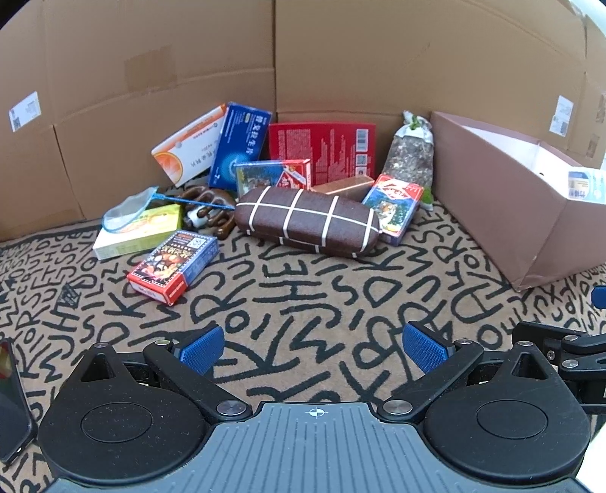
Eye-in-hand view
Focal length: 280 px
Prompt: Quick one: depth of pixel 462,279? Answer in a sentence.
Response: It's 26 cm away.

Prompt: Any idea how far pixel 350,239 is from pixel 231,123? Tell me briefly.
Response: ~20 cm

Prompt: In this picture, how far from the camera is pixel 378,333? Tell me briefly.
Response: Estimated at 21 cm.

